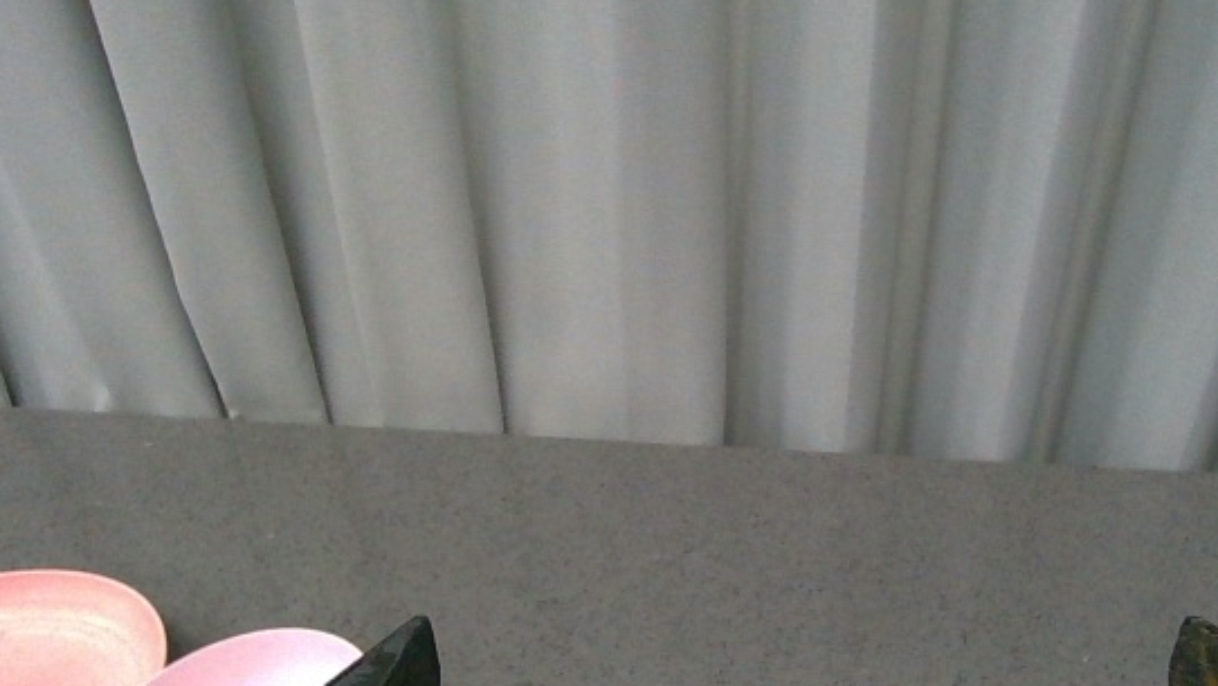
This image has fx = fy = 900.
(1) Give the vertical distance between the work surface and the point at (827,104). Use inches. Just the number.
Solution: 9.9
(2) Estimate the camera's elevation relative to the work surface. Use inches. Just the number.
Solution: 14.3
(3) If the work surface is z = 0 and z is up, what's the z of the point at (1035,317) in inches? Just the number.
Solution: 4.2
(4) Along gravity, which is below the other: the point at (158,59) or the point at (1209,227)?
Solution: point at (1209,227)
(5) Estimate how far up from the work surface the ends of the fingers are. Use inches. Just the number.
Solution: 11.5
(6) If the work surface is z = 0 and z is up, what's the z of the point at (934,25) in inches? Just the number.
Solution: 11.6
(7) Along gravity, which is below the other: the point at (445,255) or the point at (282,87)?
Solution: point at (445,255)
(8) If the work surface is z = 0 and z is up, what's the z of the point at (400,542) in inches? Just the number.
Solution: 0.0
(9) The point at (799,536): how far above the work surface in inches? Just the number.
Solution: 0.0
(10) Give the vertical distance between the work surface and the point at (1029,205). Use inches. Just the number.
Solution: 7.5
